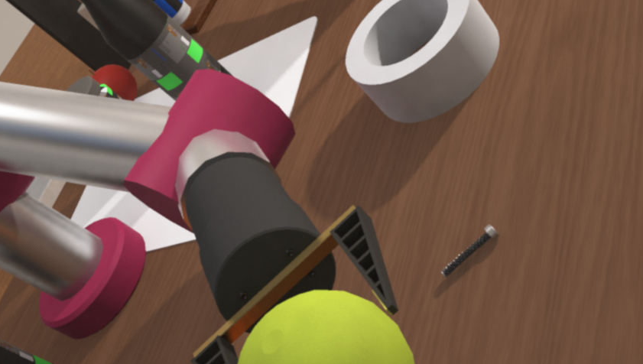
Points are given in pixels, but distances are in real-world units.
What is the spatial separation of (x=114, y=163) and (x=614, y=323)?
345mm

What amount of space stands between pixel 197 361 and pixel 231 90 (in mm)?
202

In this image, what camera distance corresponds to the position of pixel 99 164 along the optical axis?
1.661ft

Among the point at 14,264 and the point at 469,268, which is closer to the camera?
the point at 469,268

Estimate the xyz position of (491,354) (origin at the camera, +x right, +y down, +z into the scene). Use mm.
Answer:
(95, 96, 388)

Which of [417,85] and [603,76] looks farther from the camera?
[417,85]

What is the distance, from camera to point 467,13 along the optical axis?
49.8 centimetres

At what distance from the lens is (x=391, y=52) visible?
1.912 ft

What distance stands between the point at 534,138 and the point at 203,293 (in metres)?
0.299

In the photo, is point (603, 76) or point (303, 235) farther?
point (603, 76)

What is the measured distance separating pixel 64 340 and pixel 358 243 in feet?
1.484

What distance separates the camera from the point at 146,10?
0.650 meters

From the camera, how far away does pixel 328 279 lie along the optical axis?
390 millimetres

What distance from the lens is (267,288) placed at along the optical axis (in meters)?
0.374

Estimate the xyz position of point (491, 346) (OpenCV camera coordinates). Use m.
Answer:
(0.096, 0.092, 0.390)

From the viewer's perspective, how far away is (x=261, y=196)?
1.300 ft

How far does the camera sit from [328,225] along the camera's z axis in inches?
21.14
